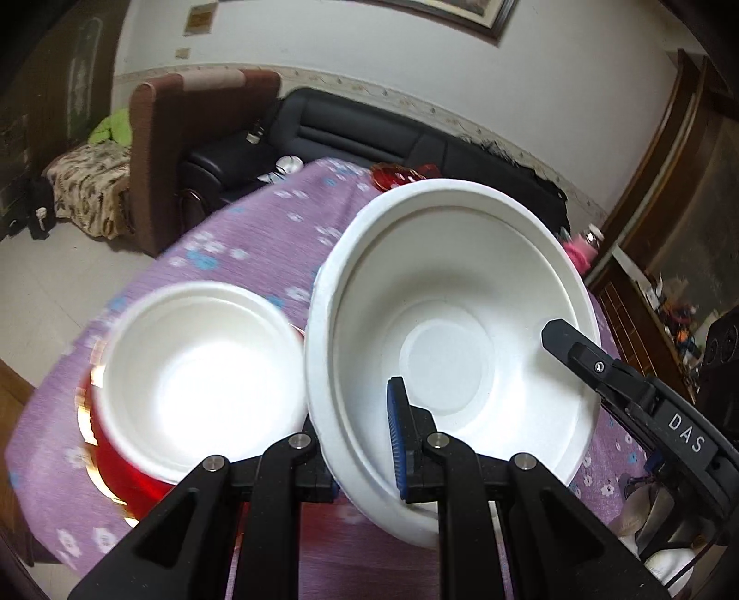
the black sofa located at (369,143) depth from viewpoint	51.6 in
farther of the brown chair located at (184,138) and the purple flowered table located at (259,240)	the brown chair
depth to point (221,131)	43.4 in
